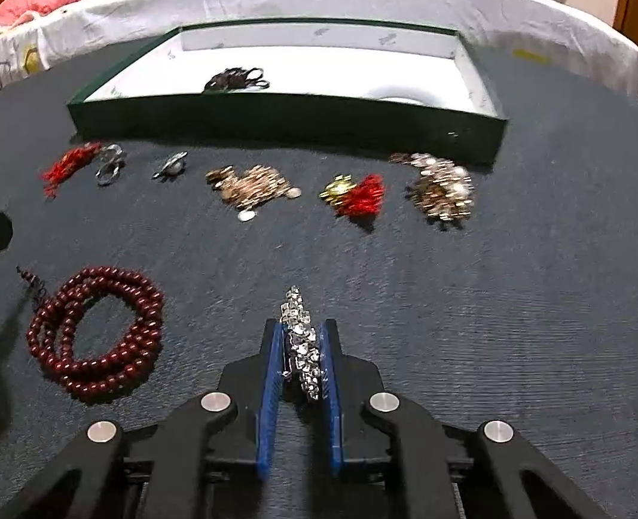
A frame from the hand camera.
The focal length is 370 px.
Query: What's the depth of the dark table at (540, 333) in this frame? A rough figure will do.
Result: Somewhere near 138mm.
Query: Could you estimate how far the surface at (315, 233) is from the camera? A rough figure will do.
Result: 178mm or so.
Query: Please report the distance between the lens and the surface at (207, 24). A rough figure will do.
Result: About 355mm.
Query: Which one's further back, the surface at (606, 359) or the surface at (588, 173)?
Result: That would be the surface at (588, 173).
